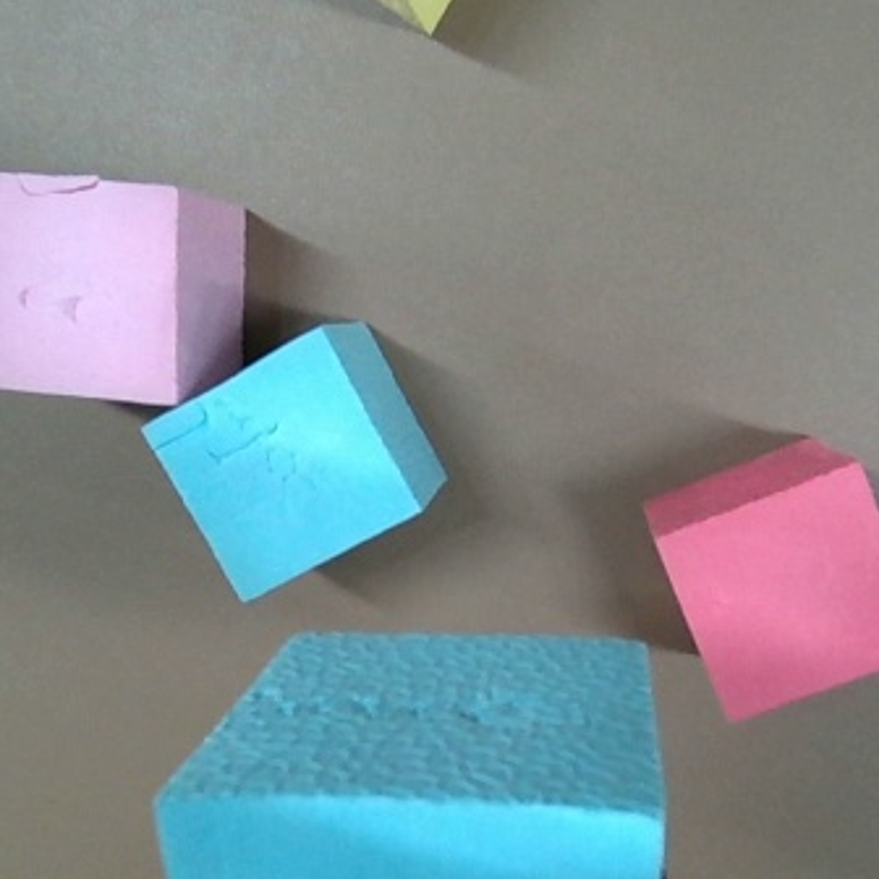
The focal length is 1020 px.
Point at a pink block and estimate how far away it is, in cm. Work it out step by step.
Location: (111, 281)
Opposite edges: (96, 395), (106, 181)
Apparent span = sqrt((106 - 96)^2 + (395 - 181)^2) = 214 px
Physical span ≈ 5.8 cm
Depth = focal length * physical span / apparent span = 1020 * 5.8 / 214 = 27.6 cm
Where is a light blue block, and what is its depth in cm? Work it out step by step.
Location: (302, 456)
Opposite edges: (248, 366), (346, 551)
Apparent span = sqrt((346 - 248)^2 + (551 - 366)^2) = 209 px
Physical span ≈ 5.8 cm
Depth = focal length * physical span / apparent span = 1020 * 5.8 / 209 = 28.3 cm
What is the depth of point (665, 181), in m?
0.317
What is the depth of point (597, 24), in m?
0.309
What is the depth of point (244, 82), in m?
0.322
